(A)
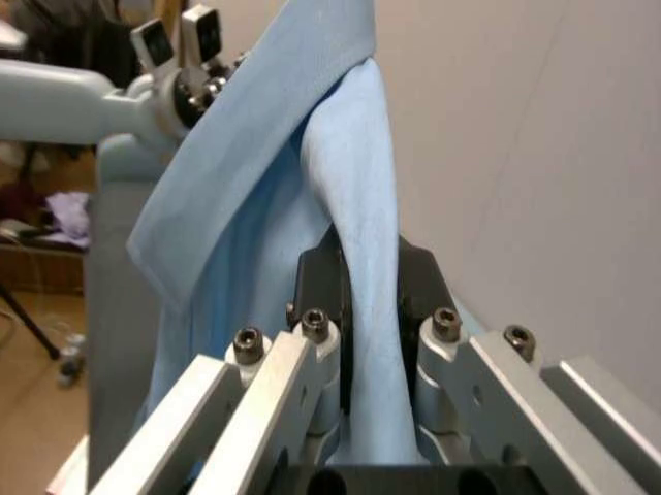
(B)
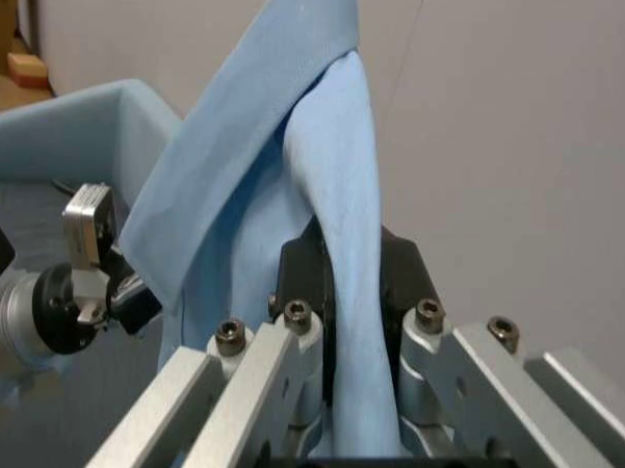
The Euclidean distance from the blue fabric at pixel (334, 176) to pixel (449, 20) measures 58.8 cm.
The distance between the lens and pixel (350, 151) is 12.3 cm.
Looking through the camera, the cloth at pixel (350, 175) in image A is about 12.4 cm away.
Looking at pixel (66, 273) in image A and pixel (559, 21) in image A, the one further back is pixel (66, 273) in image A.
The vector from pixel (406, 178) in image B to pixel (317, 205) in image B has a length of 58.3 cm.
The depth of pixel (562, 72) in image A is 55.5 cm.
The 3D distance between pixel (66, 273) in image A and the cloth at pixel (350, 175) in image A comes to 166.7 cm.
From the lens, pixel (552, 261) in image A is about 57.7 cm away.
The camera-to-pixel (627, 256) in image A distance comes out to 49.4 cm.
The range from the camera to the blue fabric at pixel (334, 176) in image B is 12.2 cm.
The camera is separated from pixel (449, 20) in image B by 59.3 cm.
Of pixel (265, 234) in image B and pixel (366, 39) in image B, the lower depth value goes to pixel (265, 234) in image B.
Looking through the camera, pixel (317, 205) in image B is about 12.1 cm away.
